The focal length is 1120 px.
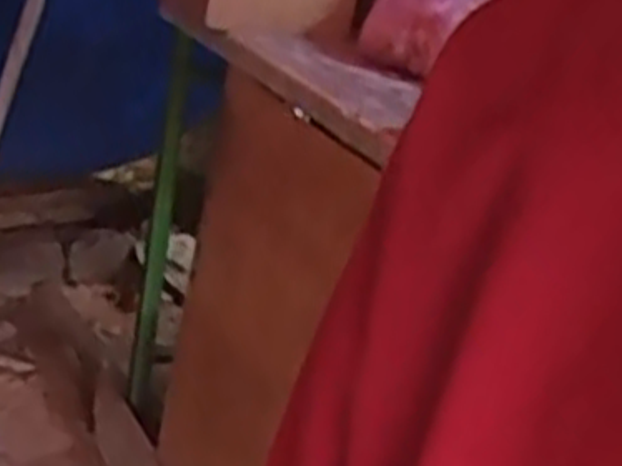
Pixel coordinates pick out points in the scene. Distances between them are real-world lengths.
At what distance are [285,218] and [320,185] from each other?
81mm

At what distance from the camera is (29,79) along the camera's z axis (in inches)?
102.29

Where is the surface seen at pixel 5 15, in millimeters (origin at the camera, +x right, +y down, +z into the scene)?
(-684, -487, 2463)

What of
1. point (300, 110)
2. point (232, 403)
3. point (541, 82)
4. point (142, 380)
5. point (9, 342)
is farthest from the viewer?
point (9, 342)

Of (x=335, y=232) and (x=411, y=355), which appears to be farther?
(x=335, y=232)

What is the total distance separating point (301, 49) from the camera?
1743mm

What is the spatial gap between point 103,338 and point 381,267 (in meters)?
2.38

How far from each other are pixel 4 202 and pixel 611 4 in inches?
103.39

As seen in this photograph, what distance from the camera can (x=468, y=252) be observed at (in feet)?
0.73

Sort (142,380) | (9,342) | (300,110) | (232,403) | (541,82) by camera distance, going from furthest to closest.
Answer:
(9,342)
(142,380)
(232,403)
(300,110)
(541,82)

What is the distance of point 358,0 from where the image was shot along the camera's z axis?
73.43 inches

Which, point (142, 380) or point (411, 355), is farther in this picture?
point (142, 380)

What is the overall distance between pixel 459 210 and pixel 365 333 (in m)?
0.04

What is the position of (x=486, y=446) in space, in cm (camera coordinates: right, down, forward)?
(3.3, 4.0, 21.5)

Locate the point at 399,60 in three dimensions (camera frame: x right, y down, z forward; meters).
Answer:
(0.135, -0.262, 1.716)

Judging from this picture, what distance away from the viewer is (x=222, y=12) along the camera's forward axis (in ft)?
5.71

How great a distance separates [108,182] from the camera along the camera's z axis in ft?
9.26

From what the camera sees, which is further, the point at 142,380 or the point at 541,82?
the point at 142,380

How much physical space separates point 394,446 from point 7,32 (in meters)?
2.46

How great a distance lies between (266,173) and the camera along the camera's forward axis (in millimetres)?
1678

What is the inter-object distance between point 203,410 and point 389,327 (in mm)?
1612

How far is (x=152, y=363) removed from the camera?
219.5cm

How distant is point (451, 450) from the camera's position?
219 mm
